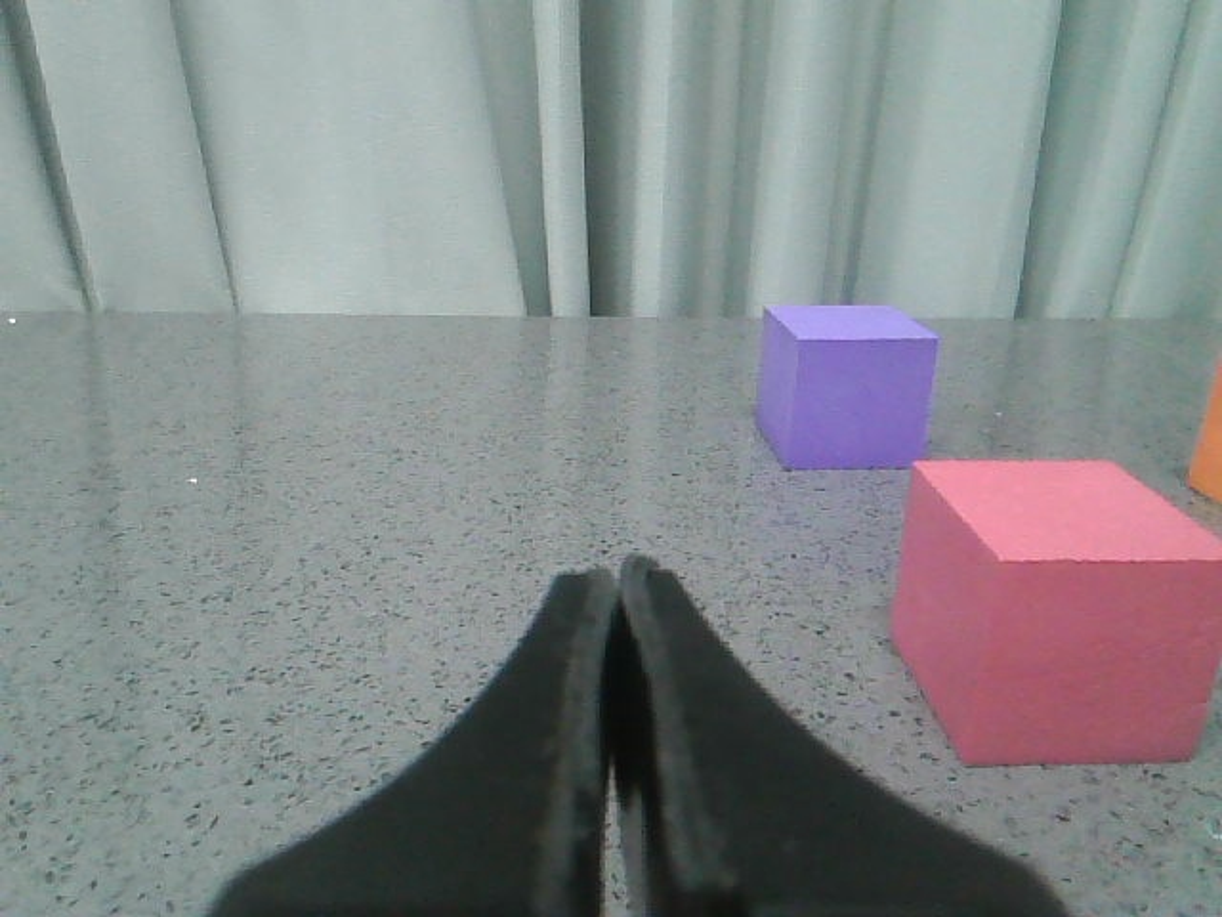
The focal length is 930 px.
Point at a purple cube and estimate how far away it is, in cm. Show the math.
Position in the image: (846, 371)
Edges: (758, 386), (930, 386)
Size in pixels = 930 - 758 = 172 px
Physical size ≈ 7.9 cm
Depth = focal length × physical size / size in pixels = 930 × 7.9 / 172 = 42.7 cm
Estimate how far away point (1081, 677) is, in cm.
23.0
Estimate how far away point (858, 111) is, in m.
0.65
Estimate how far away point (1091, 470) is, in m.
0.27
